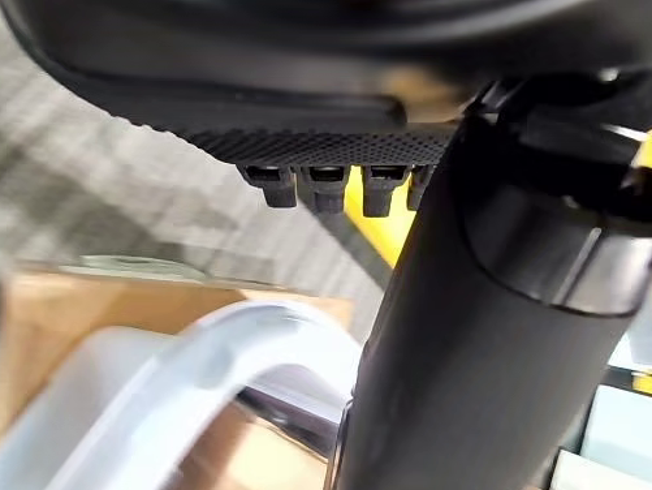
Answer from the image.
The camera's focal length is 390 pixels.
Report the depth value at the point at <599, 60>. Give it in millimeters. Close to 45 mm.
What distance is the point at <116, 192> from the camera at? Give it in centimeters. It's about 57.7 cm away.
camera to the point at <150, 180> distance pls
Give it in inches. It's 23.7 in away.
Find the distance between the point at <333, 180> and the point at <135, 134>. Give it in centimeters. 54.5 cm or so.
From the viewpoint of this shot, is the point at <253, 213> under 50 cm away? No.
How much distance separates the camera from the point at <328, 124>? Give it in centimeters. About 6.1 cm from the camera.
